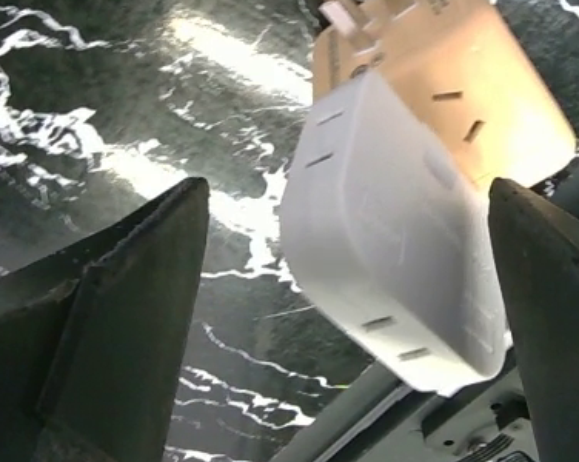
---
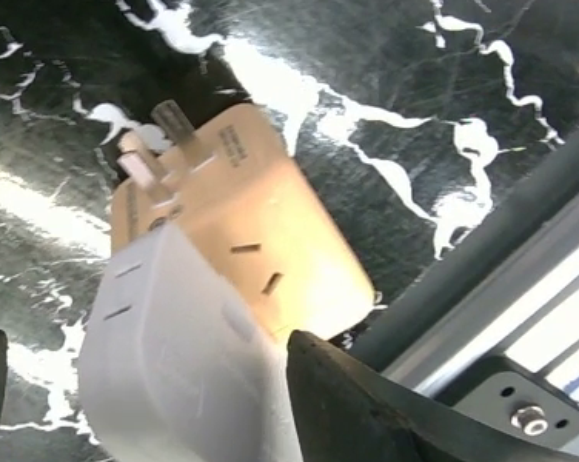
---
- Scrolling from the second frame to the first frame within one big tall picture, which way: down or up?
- down
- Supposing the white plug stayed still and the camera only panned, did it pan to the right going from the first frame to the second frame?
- yes
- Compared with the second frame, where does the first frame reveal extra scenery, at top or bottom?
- bottom
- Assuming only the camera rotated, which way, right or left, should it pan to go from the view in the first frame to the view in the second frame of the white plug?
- right
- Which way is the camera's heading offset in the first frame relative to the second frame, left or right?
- left
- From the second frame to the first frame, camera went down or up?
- down
